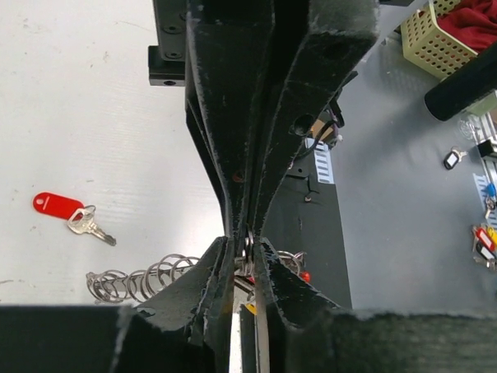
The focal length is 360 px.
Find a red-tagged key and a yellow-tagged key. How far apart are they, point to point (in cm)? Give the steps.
Red-tagged key: at (52, 205), depth ≈ 36.3 cm
Yellow-tagged key: at (493, 234), depth ≈ 63.4 cm
Difference across the image ≈ 64.3 cm
Depth difference = 63.4 - 36.3 = 27.1 cm
Distance = sqrt(difference across the image^2 + depth difference^2) = sqrt(64.3^2 + 27.1^2) = 69.8 cm
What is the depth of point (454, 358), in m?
0.031
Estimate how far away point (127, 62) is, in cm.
46.2
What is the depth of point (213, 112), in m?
0.111
